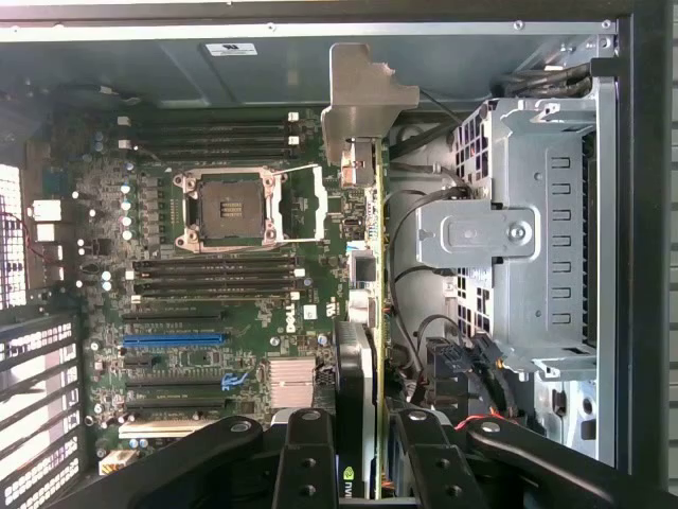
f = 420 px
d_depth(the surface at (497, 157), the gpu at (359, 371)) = 176 millimeters
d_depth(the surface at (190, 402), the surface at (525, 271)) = 79 millimeters
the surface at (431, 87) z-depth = 337 millimeters
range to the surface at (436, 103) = 354 millimeters
